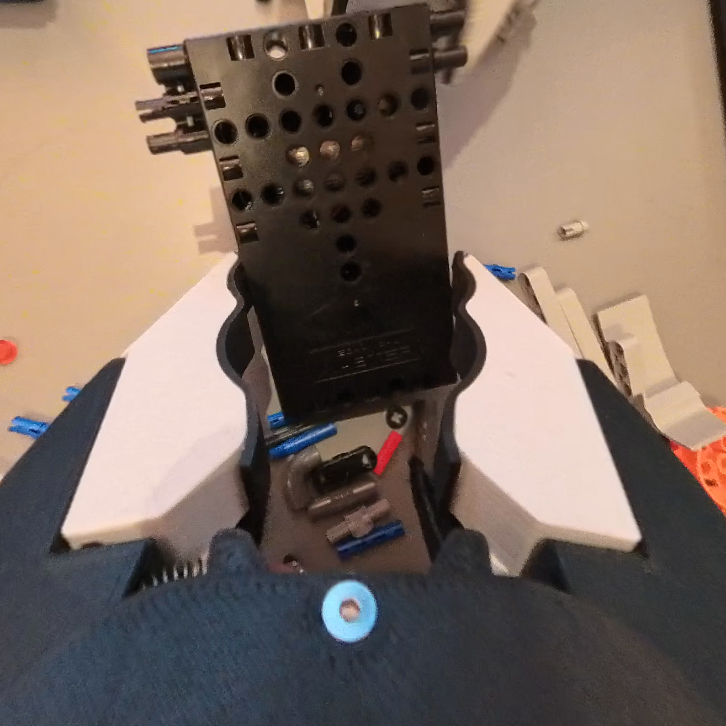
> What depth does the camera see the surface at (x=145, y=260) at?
The surface at (x=145, y=260) sits about 15.3 cm away.
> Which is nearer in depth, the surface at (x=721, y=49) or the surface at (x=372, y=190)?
Pretty sure it's the surface at (x=372, y=190).
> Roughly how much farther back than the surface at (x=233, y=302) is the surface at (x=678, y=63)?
Around 8.3 cm, I think.
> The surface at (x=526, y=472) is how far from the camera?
Maybe 7.2 cm.
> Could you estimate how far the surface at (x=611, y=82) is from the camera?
Roughly 18.3 cm from the viewpoint.
